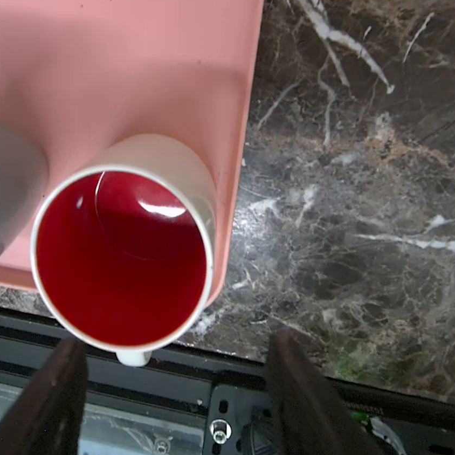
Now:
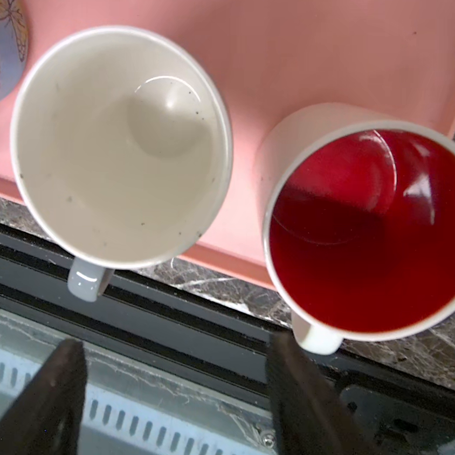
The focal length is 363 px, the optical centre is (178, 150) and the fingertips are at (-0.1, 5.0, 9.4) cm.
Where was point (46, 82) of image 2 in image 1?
out of view
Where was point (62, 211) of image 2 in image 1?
out of view
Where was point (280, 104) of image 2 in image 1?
[98, 142]
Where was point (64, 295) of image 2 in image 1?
out of view
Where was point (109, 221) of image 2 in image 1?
out of view
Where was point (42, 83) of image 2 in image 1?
out of view
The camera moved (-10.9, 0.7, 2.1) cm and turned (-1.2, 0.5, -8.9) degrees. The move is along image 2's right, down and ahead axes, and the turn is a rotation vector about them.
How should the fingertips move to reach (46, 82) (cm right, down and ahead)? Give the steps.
Match in image 1: out of view, so can't triangulate
Estimated depth ≈ 13.2 cm
Right of the camera ≈ -4.8 cm
Down from the camera ≈ -2.3 cm
From the fingertips = (right, down, depth) - fingertips = (-4.8, -2.3, 13.2) - (-0.1, 5.0, 9.4) = (-4.7, -7.3, 3.8) cm
Between the fingers? no
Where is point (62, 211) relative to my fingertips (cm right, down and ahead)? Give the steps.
Match in image 1: out of view, so can't triangulate
Estimated depth ≈ 14.6 cm
Right of the camera ≈ -4.6 cm
Down from the camera ≈ 2.3 cm
From the fingertips = (right, down, depth) - fingertips = (-4.6, 2.3, 14.6) - (-0.1, 5.0, 9.4) = (-4.5, -2.7, 5.2) cm
Between the fingers? no
